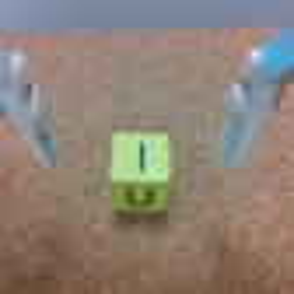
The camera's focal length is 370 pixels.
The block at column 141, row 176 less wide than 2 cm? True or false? false
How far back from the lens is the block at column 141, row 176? Maybe 20.6 cm.
